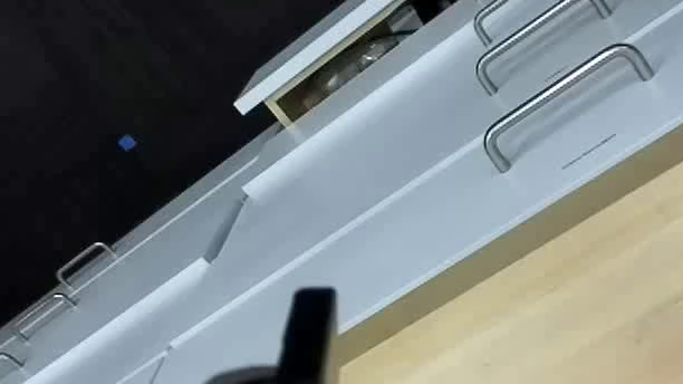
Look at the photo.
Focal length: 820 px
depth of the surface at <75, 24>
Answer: about 51.5 inches
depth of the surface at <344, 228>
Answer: about 24.7 inches
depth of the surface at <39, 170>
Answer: about 56.3 inches
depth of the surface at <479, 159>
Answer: about 21.6 inches
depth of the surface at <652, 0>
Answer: about 22.5 inches
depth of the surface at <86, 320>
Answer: about 38.2 inches
